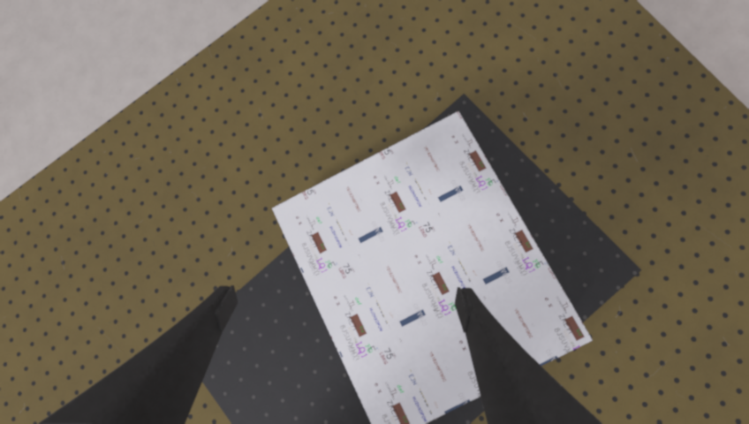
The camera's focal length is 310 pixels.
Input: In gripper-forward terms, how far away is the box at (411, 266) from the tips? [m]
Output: The approach depth from the fingertips to the box at (411, 266) is about 0.081 m.
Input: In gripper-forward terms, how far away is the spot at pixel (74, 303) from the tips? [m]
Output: The approach depth from the fingertips to the spot at pixel (74, 303) is about 0.122 m.
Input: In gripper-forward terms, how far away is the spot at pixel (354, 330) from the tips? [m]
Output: The approach depth from the fingertips to the spot at pixel (354, 330) is about 0.058 m.
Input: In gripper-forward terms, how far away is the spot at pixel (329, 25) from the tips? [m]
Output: The approach depth from the fingertips to the spot at pixel (329, 25) is about 0.255 m.
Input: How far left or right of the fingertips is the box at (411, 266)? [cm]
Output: Compared with the fingertips, the box at (411, 266) sits off to the side by 3.9 cm to the right.
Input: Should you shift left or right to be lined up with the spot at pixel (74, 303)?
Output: To bring the tool in line with the spot at pixel (74, 303), nudge it left.
